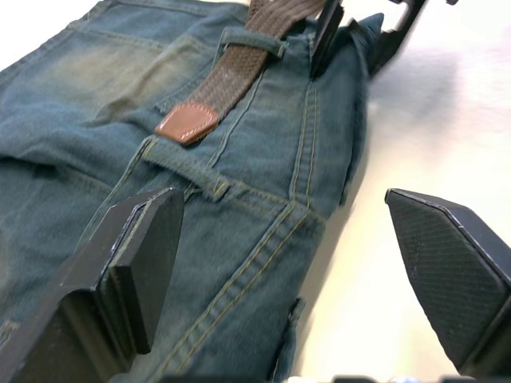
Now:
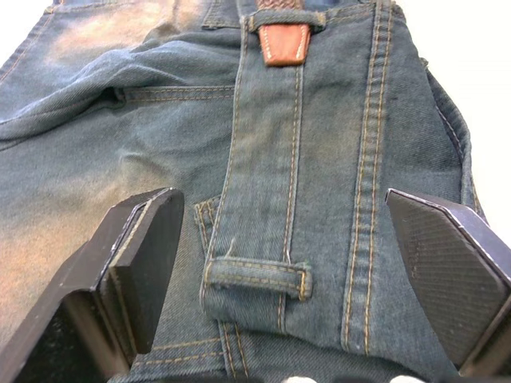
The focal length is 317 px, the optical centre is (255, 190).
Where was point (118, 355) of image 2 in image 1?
on the gripper
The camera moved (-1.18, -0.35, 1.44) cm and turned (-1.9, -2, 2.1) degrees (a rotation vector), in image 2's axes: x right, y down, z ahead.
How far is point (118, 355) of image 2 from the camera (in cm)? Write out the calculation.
Match in image 1: it moves with the camera, so can't triangulate
Estimated depth ≈ 6.0 cm
